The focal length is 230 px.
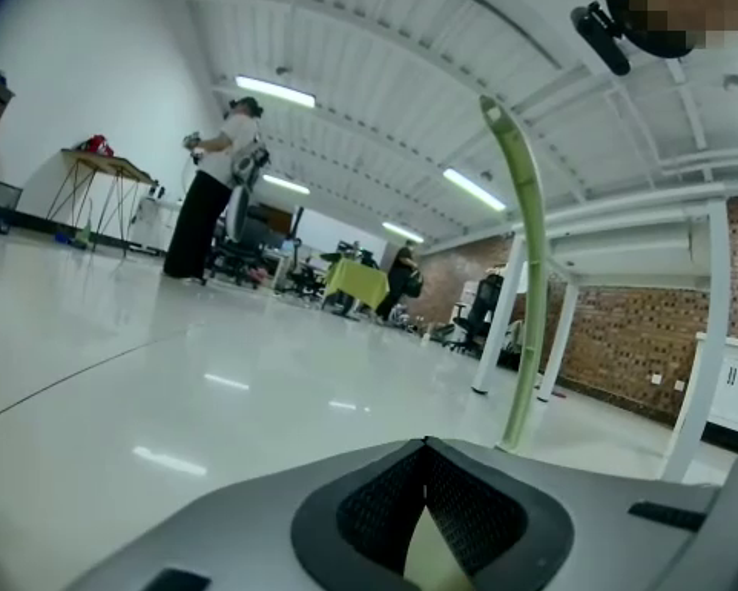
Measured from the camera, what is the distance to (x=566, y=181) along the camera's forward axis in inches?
90.80

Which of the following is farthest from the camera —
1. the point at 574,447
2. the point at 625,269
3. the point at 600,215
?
the point at 625,269

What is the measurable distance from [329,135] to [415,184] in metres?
1.86

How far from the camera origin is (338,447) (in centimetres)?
30.3

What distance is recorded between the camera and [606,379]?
4.988 ft

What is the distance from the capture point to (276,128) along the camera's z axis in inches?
157.22

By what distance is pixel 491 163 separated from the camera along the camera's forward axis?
3012mm

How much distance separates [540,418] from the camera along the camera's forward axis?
0.62 metres

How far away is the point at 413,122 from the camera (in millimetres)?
2920

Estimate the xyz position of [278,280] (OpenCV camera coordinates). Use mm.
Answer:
(-1933, -345, 4987)

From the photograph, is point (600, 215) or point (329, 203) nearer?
point (600, 215)

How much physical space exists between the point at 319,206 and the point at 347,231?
1055 millimetres

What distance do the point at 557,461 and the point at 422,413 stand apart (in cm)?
33.9

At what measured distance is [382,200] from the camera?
561.2 centimetres

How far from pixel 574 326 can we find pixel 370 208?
5.56 m

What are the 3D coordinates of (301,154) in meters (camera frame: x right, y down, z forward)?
(-1.511, -3.003, 4.708)

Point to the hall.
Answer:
(218, 191)

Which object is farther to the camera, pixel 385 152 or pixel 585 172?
pixel 385 152
